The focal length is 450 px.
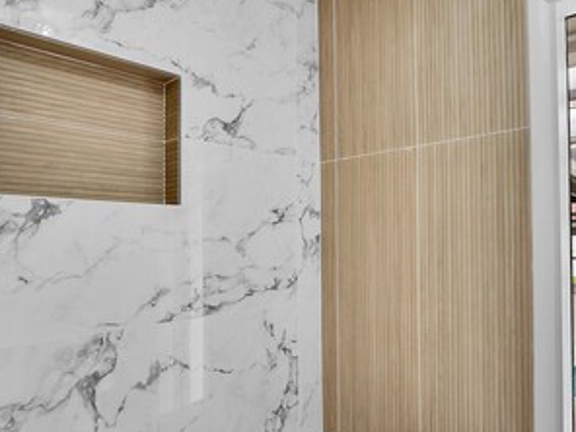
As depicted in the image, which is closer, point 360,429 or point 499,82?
point 499,82

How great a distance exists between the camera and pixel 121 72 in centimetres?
171

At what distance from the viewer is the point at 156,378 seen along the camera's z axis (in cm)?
159

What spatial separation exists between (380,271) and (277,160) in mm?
667

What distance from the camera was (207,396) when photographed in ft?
5.62

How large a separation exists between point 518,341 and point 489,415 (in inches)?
11.9

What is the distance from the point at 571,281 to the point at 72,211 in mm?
1613

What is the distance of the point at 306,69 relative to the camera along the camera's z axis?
216cm

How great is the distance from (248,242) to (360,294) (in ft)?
1.82

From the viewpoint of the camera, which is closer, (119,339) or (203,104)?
(119,339)

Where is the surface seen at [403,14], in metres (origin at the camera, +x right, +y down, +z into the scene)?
(0.50, -0.83, 1.84)

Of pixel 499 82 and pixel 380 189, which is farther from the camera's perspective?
pixel 380 189

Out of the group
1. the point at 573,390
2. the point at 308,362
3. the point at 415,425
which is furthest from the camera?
the point at 308,362

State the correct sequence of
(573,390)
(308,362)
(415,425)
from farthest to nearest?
(308,362) → (415,425) → (573,390)

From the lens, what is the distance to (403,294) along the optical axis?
5.90 ft

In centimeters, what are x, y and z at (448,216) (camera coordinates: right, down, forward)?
(64, 1, 165)

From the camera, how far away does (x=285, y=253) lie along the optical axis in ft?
6.64

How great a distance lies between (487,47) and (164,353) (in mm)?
1591

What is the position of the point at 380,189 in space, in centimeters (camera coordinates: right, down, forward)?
(42, -11, 190)

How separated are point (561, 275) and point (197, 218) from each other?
1.30m

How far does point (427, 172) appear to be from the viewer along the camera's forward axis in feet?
5.68

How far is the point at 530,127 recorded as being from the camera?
1.43 metres

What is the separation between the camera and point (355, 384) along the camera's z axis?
197 cm
